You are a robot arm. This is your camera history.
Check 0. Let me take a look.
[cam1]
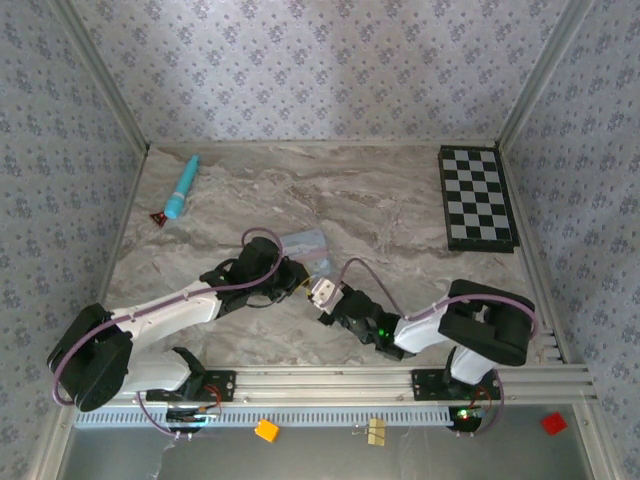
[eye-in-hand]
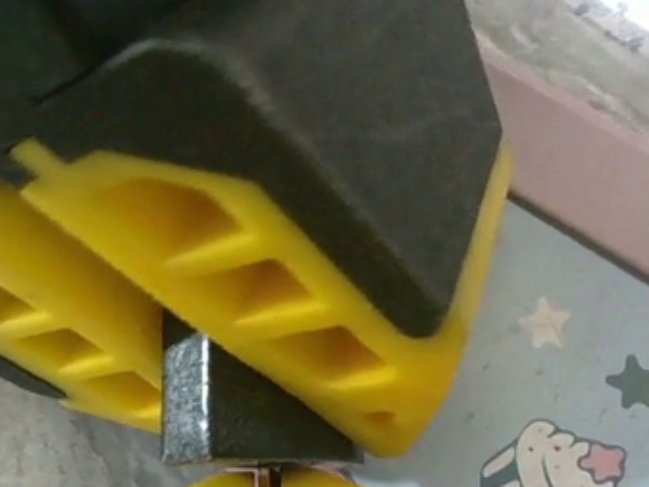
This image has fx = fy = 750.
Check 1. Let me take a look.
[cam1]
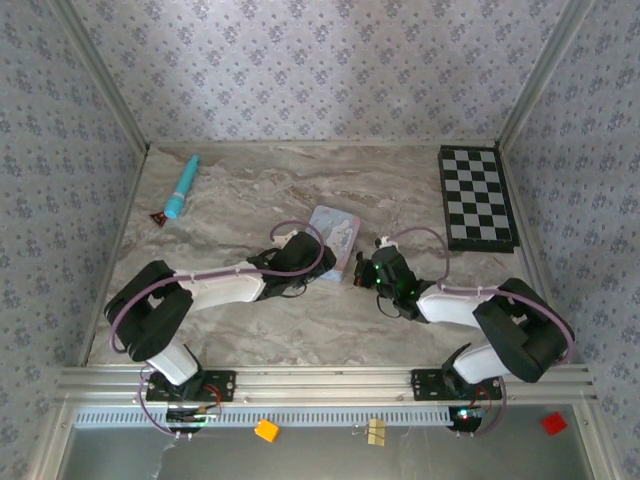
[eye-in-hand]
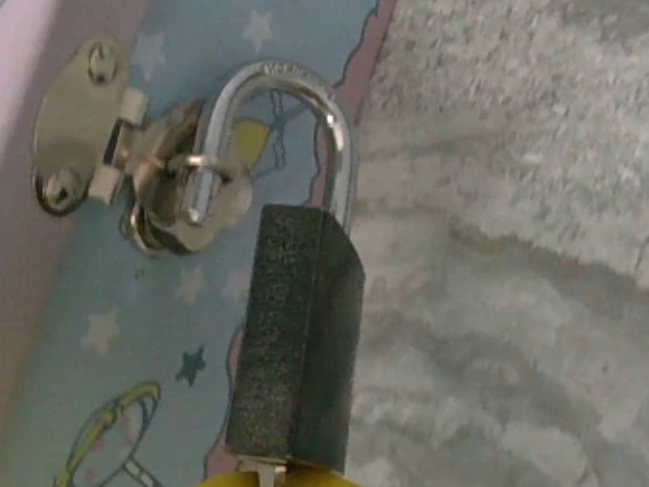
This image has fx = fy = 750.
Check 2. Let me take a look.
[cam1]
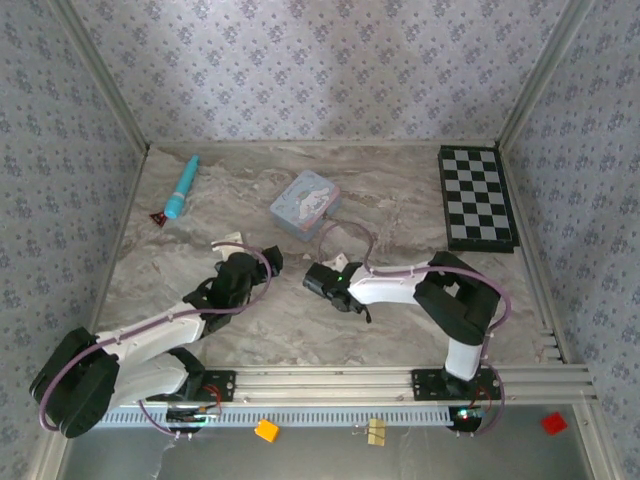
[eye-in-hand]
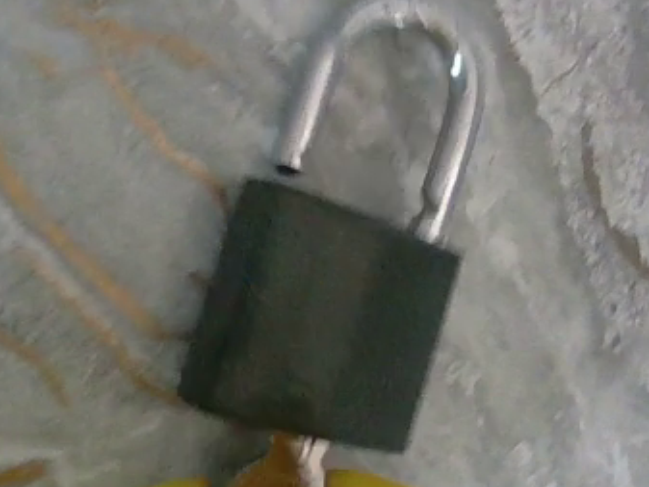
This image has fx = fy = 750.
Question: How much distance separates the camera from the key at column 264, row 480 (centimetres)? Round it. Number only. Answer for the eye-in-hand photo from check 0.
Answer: 9

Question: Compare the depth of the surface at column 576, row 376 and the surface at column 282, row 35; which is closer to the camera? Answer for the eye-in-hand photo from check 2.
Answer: surface at column 282, row 35

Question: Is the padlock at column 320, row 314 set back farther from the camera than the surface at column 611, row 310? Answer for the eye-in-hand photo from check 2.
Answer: No

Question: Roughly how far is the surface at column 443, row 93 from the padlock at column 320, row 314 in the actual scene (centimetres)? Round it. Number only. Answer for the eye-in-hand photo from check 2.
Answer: 4

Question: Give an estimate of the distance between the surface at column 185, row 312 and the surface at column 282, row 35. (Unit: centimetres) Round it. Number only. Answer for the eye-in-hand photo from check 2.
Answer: 4

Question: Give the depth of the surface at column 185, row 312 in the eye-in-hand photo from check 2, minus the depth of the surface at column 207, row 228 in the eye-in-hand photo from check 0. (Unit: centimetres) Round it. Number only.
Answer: 3

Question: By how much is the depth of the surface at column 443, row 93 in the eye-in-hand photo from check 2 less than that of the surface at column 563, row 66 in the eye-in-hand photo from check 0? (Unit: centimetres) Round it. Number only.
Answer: 39

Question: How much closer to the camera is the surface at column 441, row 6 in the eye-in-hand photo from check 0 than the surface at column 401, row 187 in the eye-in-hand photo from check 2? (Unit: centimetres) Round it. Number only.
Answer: 3

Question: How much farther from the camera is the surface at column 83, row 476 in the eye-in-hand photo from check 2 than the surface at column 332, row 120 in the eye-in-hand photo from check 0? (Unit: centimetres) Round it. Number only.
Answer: 3

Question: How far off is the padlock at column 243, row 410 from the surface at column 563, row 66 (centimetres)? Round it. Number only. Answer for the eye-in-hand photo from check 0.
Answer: 48

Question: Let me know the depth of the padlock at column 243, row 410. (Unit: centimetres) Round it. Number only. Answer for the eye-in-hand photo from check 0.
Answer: 8

